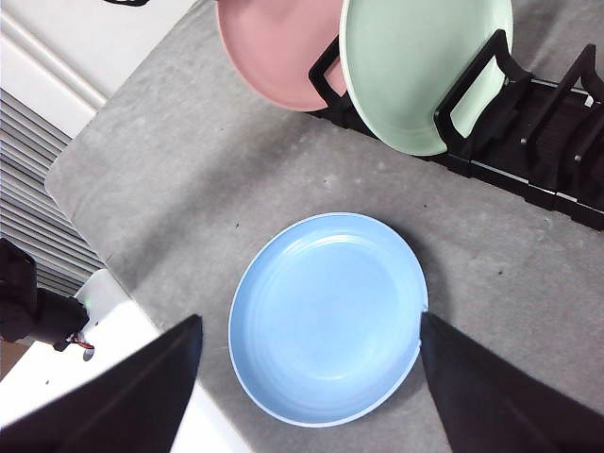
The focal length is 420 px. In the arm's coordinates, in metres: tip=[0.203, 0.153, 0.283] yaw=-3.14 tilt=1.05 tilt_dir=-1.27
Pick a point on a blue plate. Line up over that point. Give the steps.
Blue plate: pixel (330, 302)
Going straight down, the gripper lands at: (470, 445)
Gap right in the picture ≈ -0.100 m
Gap up in the picture ≈ 0.124 m
Picture right, in the arm's axes = (cos(yaw), sin(yaw)) = (cos(-3.14), sin(-3.14)) = (-1.000, -0.002)
Picture up, in the arm's axes = (-sin(yaw), cos(yaw)) = (0.002, -1.000)
Move = gap right * picture right + gap up * picture up = -0.100 * (-1.000, -0.002) + 0.124 * (0.002, -1.000) = (0.100, -0.124) m
New position = tip + move = (0.203, 0.153) + (0.100, -0.124) = (0.303, 0.029) m
Distance to move = sqrt(0.100^2 + (-0.124)^2) = 0.159 m
Already lined up (within 0.02 m)? 0.159 >= 0.02, so no
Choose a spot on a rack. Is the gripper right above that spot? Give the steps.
Rack: pixel (533, 145)
Going straight down, the gripper lands at: (470, 445)
Gap right in the picture ≈ 0.099 m
Gap up in the picture ≈ 0.198 m
Picture right, in the arm's axes = (cos(yaw), sin(yaw)) = (cos(-3.14), sin(-3.14)) = (-1.000, -0.002)
Picture up, in the arm's axes = (-sin(yaw), cos(yaw)) = (0.002, -1.000)
Move = gap right * picture right + gap up * picture up = 0.099 * (-1.000, -0.002) + 0.198 * (0.002, -1.000) = (-0.099, -0.198) m
New position = tip + move = (0.203, 0.153) + (-0.099, -0.198) = (0.104, -0.045) m
Distance to move = sqrt((-0.099)^2 + (-0.198)^2) = 0.221 m
Lined up (within 0.02 m)? 0.221 >= 0.02, so no
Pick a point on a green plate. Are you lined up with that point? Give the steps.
Green plate: pixel (406, 49)
Going straight down, the gripper lands at: (470, 445)
Gap right in the picture ≈ 0.025 m (measured parallel to the ground, though from here the point appears left of the landing spot)
Gap up in the picture ≈ 0.305 m
Picture right, in the arm's axes = (cos(yaw), sin(yaw)) = (cos(-3.14), sin(-3.14)) = (-1.000, -0.002)
Picture up, in the arm's axes = (-sin(yaw), cos(yaw)) = (0.002, -1.000)
Move = gap right * picture right + gap up * picture up = 0.025 * (-1.000, -0.002) + 0.305 * (0.002, -1.000) = (-0.024, -0.305) m
New position = tip + move = (0.203, 0.153) + (-0.024, -0.305) = (0.179, -0.152) m
Distance to move = sqrt((-0.024)^2 + (-0.305)^2) = 0.306 m
Lined up (within 0.02 m)? 0.306 >= 0.02, so no
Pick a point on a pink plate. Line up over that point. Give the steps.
Pink plate: pixel (274, 38)
Going straight down, the gripper lands at: (470, 445)
Gap right in the picture ≈ -0.113 m
Gap up in the picture ≈ 0.409 m
Picture right, in the arm's axes = (cos(yaw), sin(yaw)) = (cos(-3.14), sin(-3.14)) = (-1.000, -0.002)
Picture up, in the arm's axes = (-sin(yaw), cos(yaw)) = (0.002, -1.000)
Move = gap right * picture right + gap up * picture up = -0.113 * (-1.000, -0.002) + 0.409 * (0.002, -1.000) = (0.114, -0.409) m
New position = tip + move = (0.203, 0.153) + (0.114, -0.409) = (0.317, -0.256) m
Distance to move = sqrt(0.114^2 + (-0.409)^2) = 0.425 m
Already lined up (within 0.02 m)? 0.425 >= 0.02, so no
